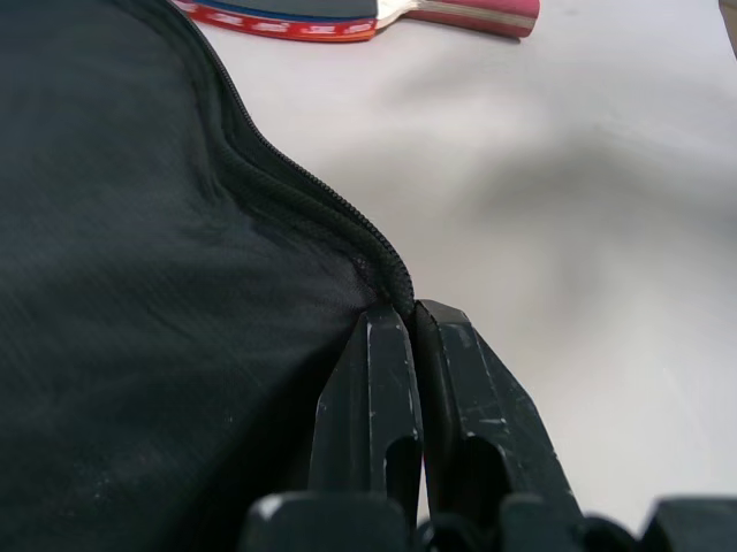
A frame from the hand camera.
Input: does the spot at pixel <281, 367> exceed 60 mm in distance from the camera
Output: Yes
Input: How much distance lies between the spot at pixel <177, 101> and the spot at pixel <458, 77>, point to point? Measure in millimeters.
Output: About 161 mm
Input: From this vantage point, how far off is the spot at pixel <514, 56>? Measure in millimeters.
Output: About 284 mm
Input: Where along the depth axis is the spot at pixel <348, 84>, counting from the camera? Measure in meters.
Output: About 0.233 m
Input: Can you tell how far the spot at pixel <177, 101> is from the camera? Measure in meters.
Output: About 0.160 m
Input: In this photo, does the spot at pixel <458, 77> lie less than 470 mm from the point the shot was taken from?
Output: Yes
